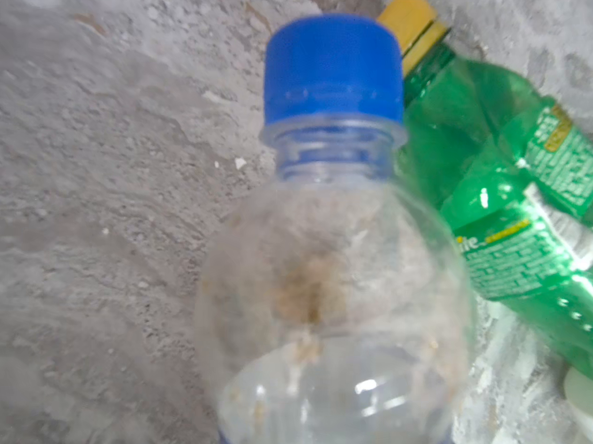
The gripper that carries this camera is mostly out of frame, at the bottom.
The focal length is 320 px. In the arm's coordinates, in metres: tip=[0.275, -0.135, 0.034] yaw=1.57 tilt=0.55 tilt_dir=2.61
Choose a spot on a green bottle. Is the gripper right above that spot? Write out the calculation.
Green bottle: at (564, 245)
Spot straight below the gripper: (312, 401)
Gap right in the picture ≈ 0.065 m
Gap up in the picture ≈ 0.053 m
Picture right, in the arm's axes = (cos(yaw), sin(yaw)) = (cos(1.57), sin(1.57)) = (0.001, 1.000)
Picture up, in the arm's axes = (-sin(yaw), cos(yaw)) = (-1.000, 0.001)
Move = gap right × picture right + gap up × picture up = 0.065 × (0.001, 1.000) + 0.053 × (-1.000, 0.001) = (-0.053, 0.065) m
Goal = tip + move = (0.275, -0.135) + (-0.053, 0.065) = (0.222, -0.070) m
Length of the move = √((-0.053)² + 0.065²) = 0.084 m
Lined up (within 0.02 m)? 0.084 ≥ 0.02, so no
